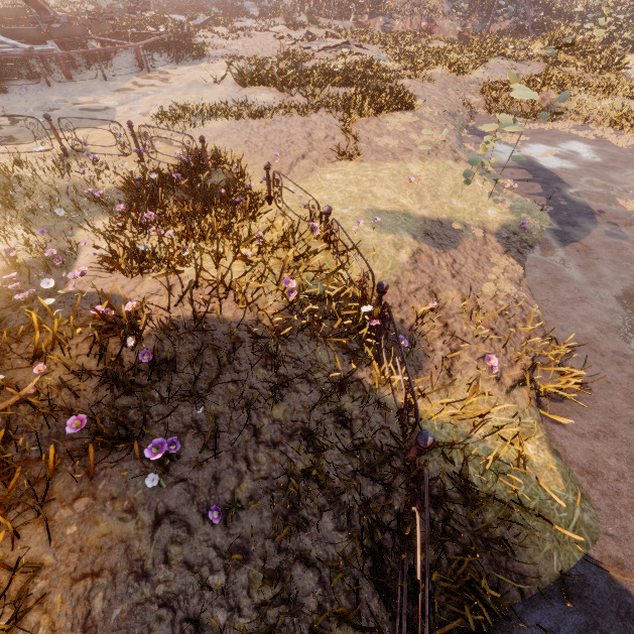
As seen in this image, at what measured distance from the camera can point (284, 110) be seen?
36.7 ft

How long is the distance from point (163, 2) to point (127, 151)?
107ft

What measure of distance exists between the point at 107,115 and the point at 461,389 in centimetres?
1316

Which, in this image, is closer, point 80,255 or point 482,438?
point 482,438

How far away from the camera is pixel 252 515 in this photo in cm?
294

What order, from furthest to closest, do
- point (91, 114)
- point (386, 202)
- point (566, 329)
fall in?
1. point (91, 114)
2. point (386, 202)
3. point (566, 329)

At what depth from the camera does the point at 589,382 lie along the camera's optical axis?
478 centimetres

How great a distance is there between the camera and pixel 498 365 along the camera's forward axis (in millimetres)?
4555

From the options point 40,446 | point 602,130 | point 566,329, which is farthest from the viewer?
point 602,130

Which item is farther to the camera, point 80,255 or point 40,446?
point 80,255

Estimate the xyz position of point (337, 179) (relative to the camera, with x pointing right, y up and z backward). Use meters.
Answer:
(0.50, 3.43, -8.04)

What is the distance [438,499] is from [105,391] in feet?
12.6

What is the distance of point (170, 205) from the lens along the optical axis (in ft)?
21.0

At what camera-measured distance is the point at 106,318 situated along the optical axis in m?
4.27

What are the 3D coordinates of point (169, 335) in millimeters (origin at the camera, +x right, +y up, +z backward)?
(-1865, -228, -4090)

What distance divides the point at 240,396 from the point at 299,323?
44.1 inches

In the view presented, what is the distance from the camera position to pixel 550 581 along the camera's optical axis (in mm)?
3368

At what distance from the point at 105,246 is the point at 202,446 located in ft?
14.9

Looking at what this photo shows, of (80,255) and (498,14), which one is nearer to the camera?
(80,255)

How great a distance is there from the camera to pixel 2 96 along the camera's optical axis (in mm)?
11396

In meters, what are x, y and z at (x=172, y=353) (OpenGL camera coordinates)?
(-1.78, -0.45, -3.99)

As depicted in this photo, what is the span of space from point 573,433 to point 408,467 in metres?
2.86

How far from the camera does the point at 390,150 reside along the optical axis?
944 cm
